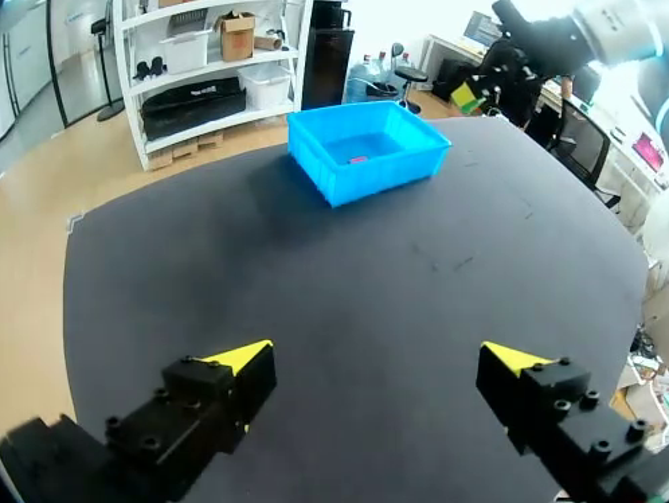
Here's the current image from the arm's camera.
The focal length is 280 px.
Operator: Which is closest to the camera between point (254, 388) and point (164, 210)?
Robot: point (254, 388)
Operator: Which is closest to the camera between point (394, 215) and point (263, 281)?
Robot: point (263, 281)
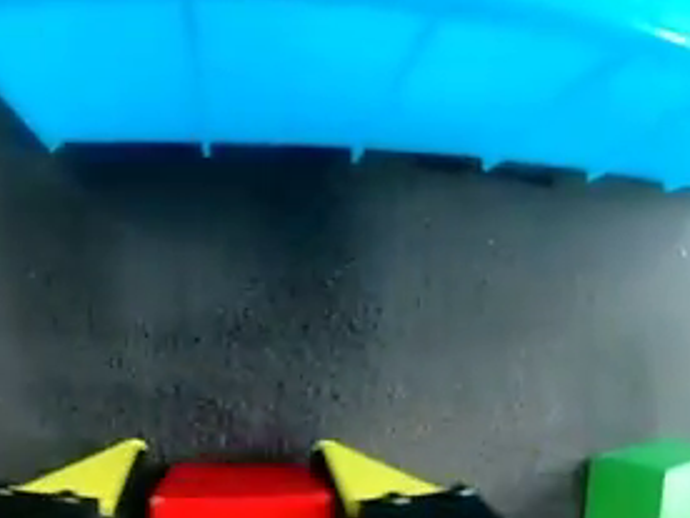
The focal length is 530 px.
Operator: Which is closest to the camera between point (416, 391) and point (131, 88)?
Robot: point (131, 88)
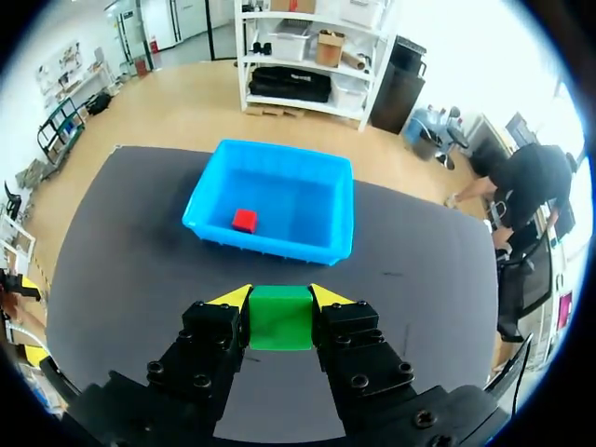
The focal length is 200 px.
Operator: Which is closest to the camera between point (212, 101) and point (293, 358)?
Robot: point (293, 358)
